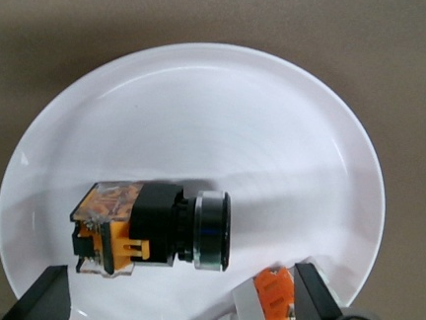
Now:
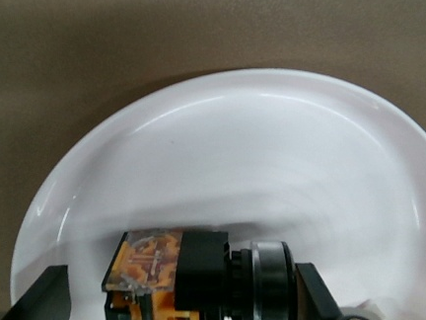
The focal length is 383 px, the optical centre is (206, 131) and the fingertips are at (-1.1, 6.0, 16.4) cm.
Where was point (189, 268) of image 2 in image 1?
[143, 206]
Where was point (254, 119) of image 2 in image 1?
[207, 88]
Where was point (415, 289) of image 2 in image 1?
[349, 247]
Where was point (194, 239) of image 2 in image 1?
[152, 188]
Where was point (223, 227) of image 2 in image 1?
[179, 182]
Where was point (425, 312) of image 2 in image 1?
[355, 267]
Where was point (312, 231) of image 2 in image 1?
[257, 191]
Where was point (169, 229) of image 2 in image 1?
[133, 182]
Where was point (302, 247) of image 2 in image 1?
[248, 204]
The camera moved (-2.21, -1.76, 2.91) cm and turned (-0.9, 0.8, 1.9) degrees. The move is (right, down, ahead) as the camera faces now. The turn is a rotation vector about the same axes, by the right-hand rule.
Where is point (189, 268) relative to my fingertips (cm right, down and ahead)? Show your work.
Same point in image 1: (143, 206)
Lens distortion: small
With the camera's turn undone = (143, 206) rotated by (0.9, -0.8, -1.9) degrees = (140, 202)
Parallax in y = 202 - 268 = -66 px
Pixels from centre = 202 - 131 = 71 px
Depth = (focal length * move down - pixels from centre * move ahead) / parallax = (383 * (-1.76) - 71 * 2.91) / (-66) = (-674.08 - 206.61) / (-66) = -880.69 / (-66) = 13.3 cm
Right of the camera = (x - centre x) * depth / focal length = (189 - 206) * 13.3 / 383 = -0.6 cm
Down from the camera = (y - centre y) * depth / focal length = (268 - 131) * 13.3 / 383 = 4.8 cm
Offset = (right, down, depth) - fingertips = (-0.6, 4.8, 13.3) - (-1.1, 6.0, 16.4) = (0.5, -1.2, -3.1) cm
Would closing now pinch that exact spot? maybe
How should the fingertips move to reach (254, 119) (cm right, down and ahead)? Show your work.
Same point in image 1: (207, 88)
Lens distortion: small
With the camera's turn undone = (207, 88) rotated by (0.9, -0.8, -1.9) degrees = (200, 82)
Parallax in x = 200 - 254 = -54 px
Pixels from centre = 200 - 206 = -6 px
Depth = (focal length * move right - pixels from centre * move ahead) / parallax = (383 * (-2.21) - (-6) * 2.91) / (-54) = (-846.43 - (-17.46)) / (-54) = -828.97 / (-54) = 15.4 cm
Right of the camera = (x - centre x) * depth / focal length = (254 - 206) * 15.4 / 383 = 1.9 cm
Down from the camera = (y - centre y) * depth / focal length = (119 - 131) * 15.4 / 383 = -0.5 cm
Offset = (right, down, depth) - fingertips = (1.9, -0.5, 15.4) - (-1.1, 6.0, 16.4) = (3.0, -6.5, -1.0) cm
Would closing now pinch that exact spot? no
